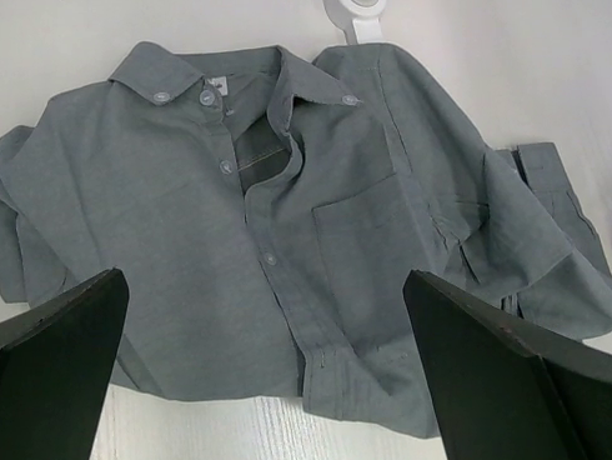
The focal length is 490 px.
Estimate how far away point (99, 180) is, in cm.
35.4
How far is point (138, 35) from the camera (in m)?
0.453
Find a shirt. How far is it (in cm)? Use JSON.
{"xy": [265, 274], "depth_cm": 35.8}
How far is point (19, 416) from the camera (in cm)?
8.8
